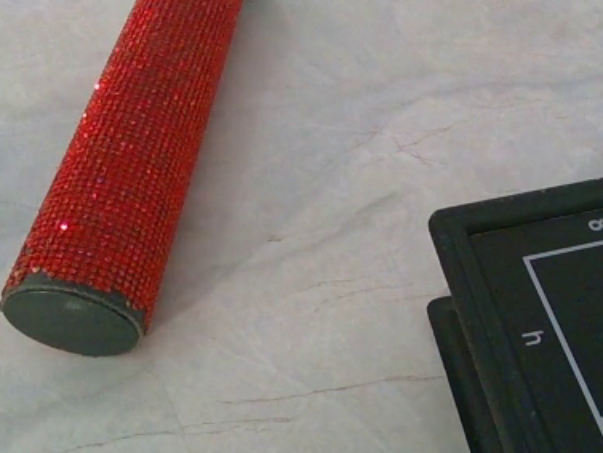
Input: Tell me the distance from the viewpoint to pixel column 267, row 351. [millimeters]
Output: 184 mm.
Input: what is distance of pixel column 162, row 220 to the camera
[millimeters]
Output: 191 mm.
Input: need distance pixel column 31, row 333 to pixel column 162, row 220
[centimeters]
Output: 4.8 cm.
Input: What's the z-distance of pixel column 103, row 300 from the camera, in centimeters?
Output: 16.7 cm.
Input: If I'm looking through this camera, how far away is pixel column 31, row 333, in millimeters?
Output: 183 mm.
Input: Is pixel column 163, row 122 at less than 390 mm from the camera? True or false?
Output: True.
